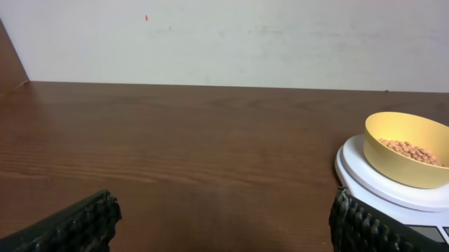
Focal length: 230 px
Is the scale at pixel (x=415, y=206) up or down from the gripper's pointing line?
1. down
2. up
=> 1.
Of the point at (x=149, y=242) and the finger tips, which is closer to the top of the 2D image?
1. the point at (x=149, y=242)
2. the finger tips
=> 2.
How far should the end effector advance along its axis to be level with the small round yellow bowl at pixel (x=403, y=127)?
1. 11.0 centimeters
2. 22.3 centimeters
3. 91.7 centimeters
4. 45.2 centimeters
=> 2.
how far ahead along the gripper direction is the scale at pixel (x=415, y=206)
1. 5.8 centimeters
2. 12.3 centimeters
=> 2.
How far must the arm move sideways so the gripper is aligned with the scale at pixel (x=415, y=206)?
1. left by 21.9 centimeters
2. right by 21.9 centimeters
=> 2.
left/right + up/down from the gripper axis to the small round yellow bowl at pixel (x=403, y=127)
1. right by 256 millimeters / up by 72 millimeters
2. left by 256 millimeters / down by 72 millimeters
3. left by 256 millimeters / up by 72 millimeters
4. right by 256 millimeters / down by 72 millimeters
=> 4.
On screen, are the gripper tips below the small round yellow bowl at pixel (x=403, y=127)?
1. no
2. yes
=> 2.
